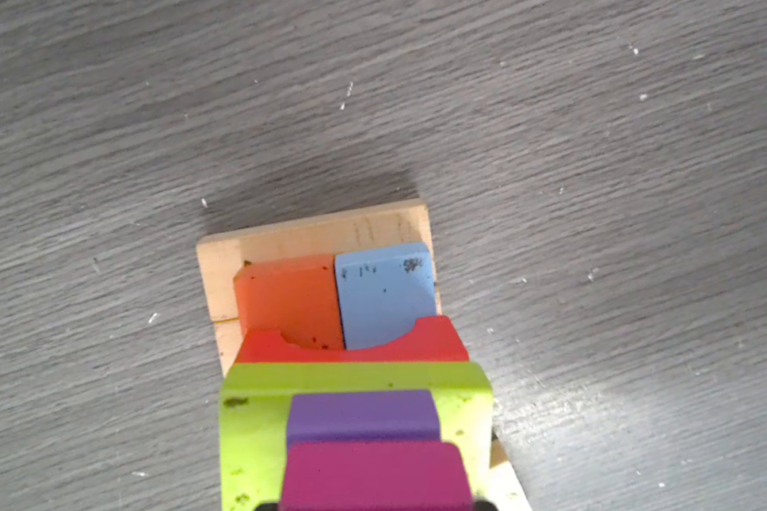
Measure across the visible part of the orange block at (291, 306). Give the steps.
Real span ≈ 2.9 cm
Edges: (240, 312), (338, 301)
Apparent span = √((338 - 240)² + (312 - 301)²) = 99 px
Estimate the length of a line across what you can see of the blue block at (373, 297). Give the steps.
Real span ≈ 2.9 cm
Edges: (339, 303), (434, 288)
Apparent span = √((434 - 339)² + (303 - 288)²) = 96 px
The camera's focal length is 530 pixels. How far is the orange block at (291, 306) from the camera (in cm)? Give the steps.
Depth = focal length × real span / apparent span = 530 × 2.9 / 99 = 15.5 cm
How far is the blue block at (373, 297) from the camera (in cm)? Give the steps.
Depth = focal length × real span / apparent span = 530 × 2.9 / 96 = 16.0 cm
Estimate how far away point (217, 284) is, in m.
0.171
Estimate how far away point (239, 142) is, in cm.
17.8
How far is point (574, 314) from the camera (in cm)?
19.3
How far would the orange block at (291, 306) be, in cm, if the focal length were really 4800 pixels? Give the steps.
Depth = focal length × real span / apparent span = 4800 × 2.9 / 99 = 140.6 cm
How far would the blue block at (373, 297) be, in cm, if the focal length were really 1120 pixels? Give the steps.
Depth = focal length × real span / apparent span = 1120 × 2.9 / 96 = 33.8 cm
